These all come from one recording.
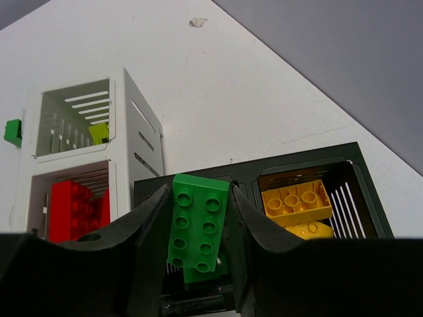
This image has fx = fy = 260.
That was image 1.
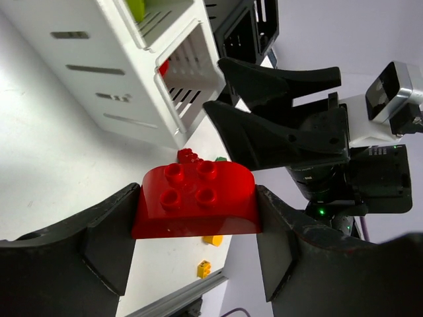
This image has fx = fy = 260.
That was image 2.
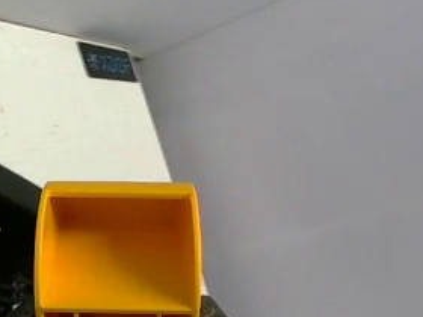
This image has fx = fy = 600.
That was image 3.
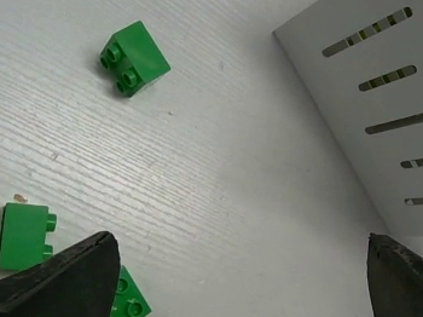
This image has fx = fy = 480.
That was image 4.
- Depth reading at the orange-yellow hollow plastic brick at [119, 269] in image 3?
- ~12.1 cm
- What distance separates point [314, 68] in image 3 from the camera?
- ~65.6 cm
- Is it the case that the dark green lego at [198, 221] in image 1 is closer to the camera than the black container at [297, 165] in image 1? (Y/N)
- Y
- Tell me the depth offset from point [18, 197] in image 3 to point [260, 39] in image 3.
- ~48.3 cm
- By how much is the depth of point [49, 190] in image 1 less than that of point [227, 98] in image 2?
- 9.0 cm
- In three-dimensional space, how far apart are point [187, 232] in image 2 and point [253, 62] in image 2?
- ~31.9 cm
